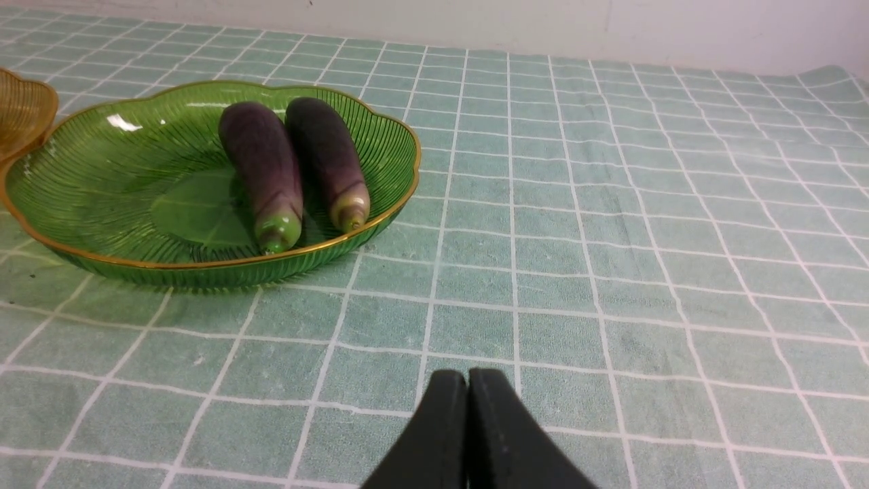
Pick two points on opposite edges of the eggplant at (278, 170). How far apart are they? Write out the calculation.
Physical size ≈ 3.8 cm
Endpoints: (242, 183), (298, 163)
Apparent size = √((298 − 242)² + (183 − 163)²) = 59 px
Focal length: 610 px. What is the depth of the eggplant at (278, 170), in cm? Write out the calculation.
Distance from the camera = focal length × physical size / apparent size = 610 × 3.8 / 59 = 39.3 cm
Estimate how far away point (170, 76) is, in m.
0.616
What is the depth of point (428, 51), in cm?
73.9
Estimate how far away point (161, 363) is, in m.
0.304
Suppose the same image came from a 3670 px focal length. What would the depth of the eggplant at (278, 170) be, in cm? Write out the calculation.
Distance from the camera = focal length × physical size / apparent size = 3670 × 3.8 / 59 = 236.4 cm
